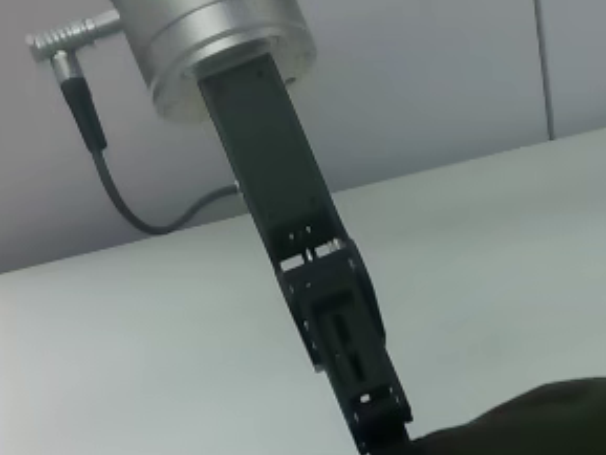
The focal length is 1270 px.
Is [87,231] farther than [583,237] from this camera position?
Yes

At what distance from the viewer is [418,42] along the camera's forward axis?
810 mm

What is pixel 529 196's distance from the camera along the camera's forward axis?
733 millimetres

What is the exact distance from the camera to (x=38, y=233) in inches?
31.68

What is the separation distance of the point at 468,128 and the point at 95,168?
0.788 feet

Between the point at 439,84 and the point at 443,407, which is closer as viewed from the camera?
the point at 443,407

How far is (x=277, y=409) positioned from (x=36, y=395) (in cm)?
13.1

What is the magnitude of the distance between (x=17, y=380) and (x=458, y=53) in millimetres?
356

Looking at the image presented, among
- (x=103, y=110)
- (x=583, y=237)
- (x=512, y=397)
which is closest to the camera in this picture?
(x=512, y=397)

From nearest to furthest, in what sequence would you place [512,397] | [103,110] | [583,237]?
[512,397] < [583,237] < [103,110]

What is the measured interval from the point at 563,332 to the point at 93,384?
221 mm

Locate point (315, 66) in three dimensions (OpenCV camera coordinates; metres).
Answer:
(0.008, -0.101, 0.805)

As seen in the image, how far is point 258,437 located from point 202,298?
0.17 meters

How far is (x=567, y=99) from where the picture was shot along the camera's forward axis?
0.84 meters

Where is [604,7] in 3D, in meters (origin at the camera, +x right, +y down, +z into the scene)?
(0.195, -0.142, 0.820)

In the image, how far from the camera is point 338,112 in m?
0.82

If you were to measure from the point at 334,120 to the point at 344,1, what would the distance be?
0.246ft

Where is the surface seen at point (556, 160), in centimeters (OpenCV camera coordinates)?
(15.8, -4.2, 78.5)

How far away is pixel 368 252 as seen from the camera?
0.70 metres

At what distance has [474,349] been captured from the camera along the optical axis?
56.1 centimetres

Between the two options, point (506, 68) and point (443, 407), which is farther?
point (506, 68)

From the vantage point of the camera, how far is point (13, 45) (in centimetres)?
76.4

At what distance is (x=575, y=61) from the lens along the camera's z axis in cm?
83.0
